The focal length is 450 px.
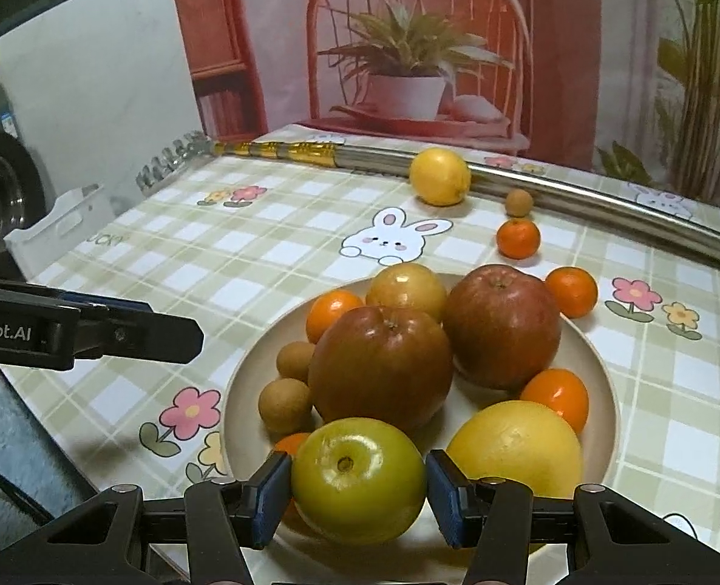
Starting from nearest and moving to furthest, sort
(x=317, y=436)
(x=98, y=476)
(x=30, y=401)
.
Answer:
(x=317, y=436)
(x=98, y=476)
(x=30, y=401)

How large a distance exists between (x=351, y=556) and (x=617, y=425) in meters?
0.133

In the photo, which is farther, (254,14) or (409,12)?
(254,14)

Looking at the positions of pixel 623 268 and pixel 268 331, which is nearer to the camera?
pixel 268 331

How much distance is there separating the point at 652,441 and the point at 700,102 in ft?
2.000

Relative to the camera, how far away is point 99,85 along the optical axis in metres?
1.200

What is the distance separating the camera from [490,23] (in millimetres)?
615

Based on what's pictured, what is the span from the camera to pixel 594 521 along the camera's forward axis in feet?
0.229

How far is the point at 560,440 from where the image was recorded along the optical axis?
0.149m

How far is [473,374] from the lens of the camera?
0.730ft

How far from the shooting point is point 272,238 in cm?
40.9

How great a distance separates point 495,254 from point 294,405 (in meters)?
0.214

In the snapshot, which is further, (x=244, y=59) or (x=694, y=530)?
(x=244, y=59)

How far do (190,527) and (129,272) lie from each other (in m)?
0.381

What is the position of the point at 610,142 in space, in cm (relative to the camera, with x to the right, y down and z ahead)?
(40.2, -25.7, 63.3)

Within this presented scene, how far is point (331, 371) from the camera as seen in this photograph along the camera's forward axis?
7.70 inches

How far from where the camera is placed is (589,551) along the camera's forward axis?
5.8 cm

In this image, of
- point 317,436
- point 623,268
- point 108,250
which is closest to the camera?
point 317,436

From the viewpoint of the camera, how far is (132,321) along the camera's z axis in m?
0.197

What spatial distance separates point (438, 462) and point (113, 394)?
0.782 ft

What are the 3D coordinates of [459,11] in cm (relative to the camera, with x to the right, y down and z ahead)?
(15.7, -46.2, 62.4)

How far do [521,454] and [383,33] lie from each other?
0.756m

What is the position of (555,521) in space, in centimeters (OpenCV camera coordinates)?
(4.3, 4.8, 8.3)
